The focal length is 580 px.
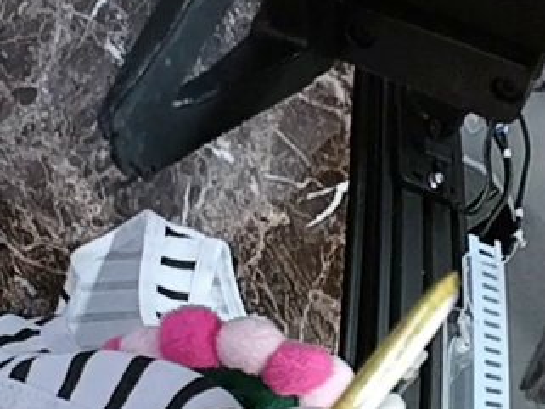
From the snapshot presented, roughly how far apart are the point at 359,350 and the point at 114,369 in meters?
0.275

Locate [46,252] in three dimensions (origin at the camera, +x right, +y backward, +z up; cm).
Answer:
(-12.8, -31.5, -2.7)

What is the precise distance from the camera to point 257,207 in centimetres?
39.3

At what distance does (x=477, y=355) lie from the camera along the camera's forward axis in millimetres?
414

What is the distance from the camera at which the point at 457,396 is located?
1.278ft

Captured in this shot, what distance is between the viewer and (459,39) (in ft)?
0.416

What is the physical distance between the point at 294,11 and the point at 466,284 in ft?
1.192

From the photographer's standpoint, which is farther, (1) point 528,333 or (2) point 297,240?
(1) point 528,333

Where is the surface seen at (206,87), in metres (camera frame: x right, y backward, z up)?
(-0.013, -0.113, 0.023)

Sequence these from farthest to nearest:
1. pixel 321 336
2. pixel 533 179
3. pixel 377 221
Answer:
pixel 533 179
pixel 377 221
pixel 321 336

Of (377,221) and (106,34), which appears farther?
(377,221)

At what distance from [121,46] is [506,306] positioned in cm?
36.7

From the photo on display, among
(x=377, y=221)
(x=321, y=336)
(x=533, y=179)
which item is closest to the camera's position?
(x=321, y=336)

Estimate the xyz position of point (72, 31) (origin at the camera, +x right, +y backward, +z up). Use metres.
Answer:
(-0.145, -0.392, 0.125)

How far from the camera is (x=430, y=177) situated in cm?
46.9

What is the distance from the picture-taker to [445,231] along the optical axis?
0.463 m

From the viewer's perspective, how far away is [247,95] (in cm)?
12.3

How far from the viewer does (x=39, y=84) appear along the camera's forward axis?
1.183ft

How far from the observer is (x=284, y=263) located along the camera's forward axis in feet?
1.253

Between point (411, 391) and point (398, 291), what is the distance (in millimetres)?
74

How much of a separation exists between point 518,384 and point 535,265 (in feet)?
0.404

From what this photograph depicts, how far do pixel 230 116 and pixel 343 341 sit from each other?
0.281m

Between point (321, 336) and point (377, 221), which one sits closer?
point (321, 336)
